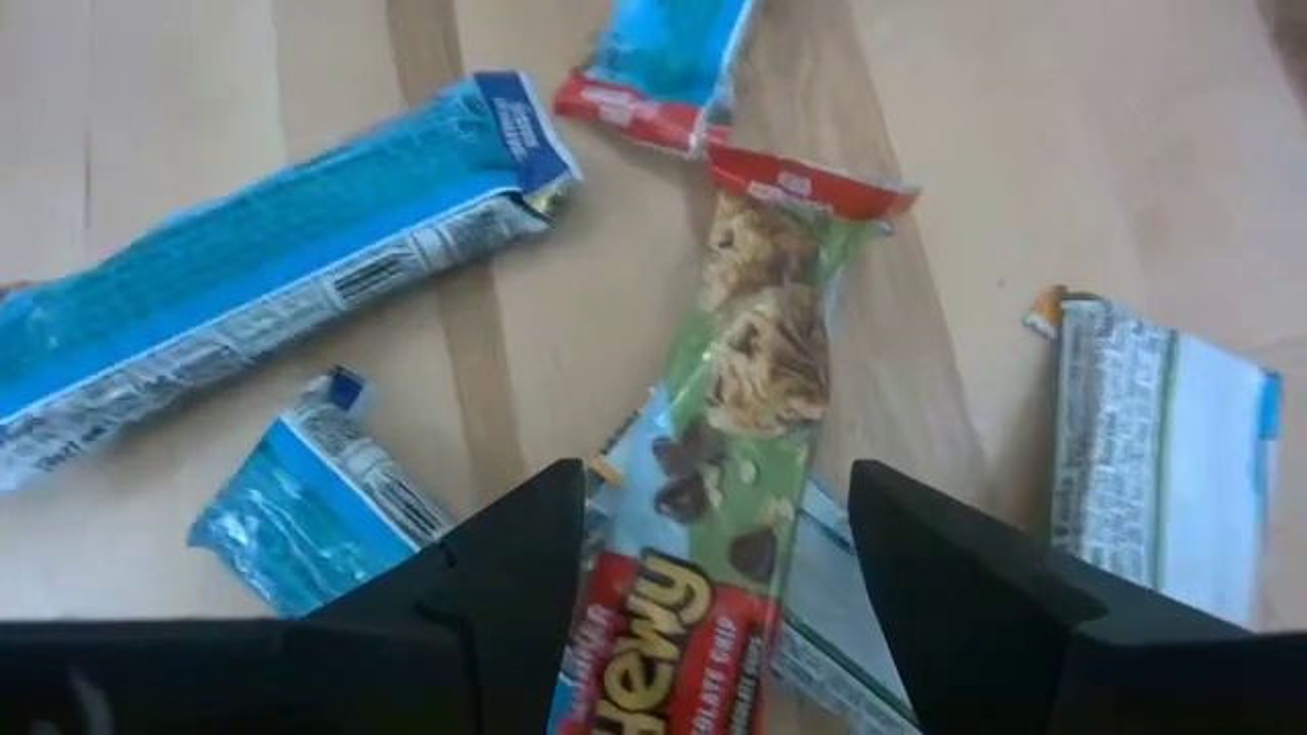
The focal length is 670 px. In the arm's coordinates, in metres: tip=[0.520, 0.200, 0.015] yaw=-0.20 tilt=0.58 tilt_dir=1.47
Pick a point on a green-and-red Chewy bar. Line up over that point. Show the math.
Green-and-red Chewy bar: at (736, 437)
Where the gripper would land: (721, 484)
Error right in the picture ≈ 0.003 m
Error up in the picture ≈ 0.007 m
Picture right, in the arm's axes = (cos(yaw), sin(yaw)) = (cos(-0.20), sin(-0.20)) = (0.980, -0.199)
Picture up, in the arm's axes = (-sin(yaw), cos(yaw)) = (0.199, 0.980)
Move = error right × picture right + error up × picture up = 0.003 × (0.980, -0.199) + 0.007 × (0.199, 0.980) = (0.004, 0.006) m
New position = tip + move = (0.520, 0.200) + (0.004, 0.006) = (0.524, 0.206) m
Distance to move = √(0.004² + 0.006²) = 0.007 m
Lined up to begin with (within 0.02 m)? 0.007 < 0.02, so yes
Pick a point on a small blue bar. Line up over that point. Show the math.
Small blue bar: at (654, 52)
Where the gripper would land: (721, 484)
Error right in the picture ≈ -0.012 m
Error up in the picture ≈ 0.088 m
Picture right, in the arm's axes = (cos(yaw), sin(yaw)) = (cos(-0.20), sin(-0.20)) = (0.980, -0.199)
Picture up, in the arm's axes = (-sin(yaw), cos(yaw)) = (0.199, 0.980)
Move = error right × picture right + error up × picture up = -0.012 × (0.980, -0.199) + 0.088 × (0.199, 0.980) = (0.006, 0.089) m
New position = tip + move = (0.520, 0.200) + (0.006, 0.089) = (0.526, 0.289) m
Distance to move = √(0.006² + 0.089²) = 0.089 m
Lined up to begin with (within 0.02 m)? 0.089 ≥ 0.02, so no
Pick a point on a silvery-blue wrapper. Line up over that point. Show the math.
Silvery-blue wrapper: at (1144, 470)
Where the gripper would land: (721, 484)
Error right in the picture ≈ 0.070 m
Error up in the picture ≈ 0.002 m
Picture right, in the arm's axes = (cos(yaw), sin(yaw)) = (cos(-0.20), sin(-0.20)) = (0.980, -0.199)
Picture up, in the arm's axes = (-sin(yaw), cos(yaw)) = (0.199, 0.980)
Move = error right × picture right + error up × picture up = 0.070 × (0.980, -0.199) + 0.002 × (0.199, 0.980) = (0.069, -0.012) m
New position = tip + move = (0.520, 0.200) + (0.069, -0.012) = (0.589, 0.188) m
Distance to move = √(0.069² + (-0.012)²) = 0.070 m
Lined up to begin with (within 0.02 m)? 0.070 ≥ 0.02, so no
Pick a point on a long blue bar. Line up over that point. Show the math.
Long blue bar: at (248, 268)
Where the gripper would land: (721, 484)
Error right in the picture ≈ -0.087 m
Error up in the picture ≈ 0.040 m
Picture right, in the arm's axes = (cos(yaw), sin(yaw)) = (cos(-0.20), sin(-0.20)) = (0.980, -0.199)
Picture up, in the arm's axes = (-sin(yaw), cos(yaw)) = (0.199, 0.980)
Move = error right × picture right + error up × picture up = -0.087 × (0.980, -0.199) + 0.040 × (0.199, 0.980) = (-0.077, 0.057) m
New position = tip + move = (0.520, 0.200) + (-0.077, 0.057) = (0.443, 0.257) m
Distance to move = √((-0.077)² + 0.057²) = 0.096 m
Lined up to begin with (within 0.02 m)? 0.096 ≥ 0.02, so no
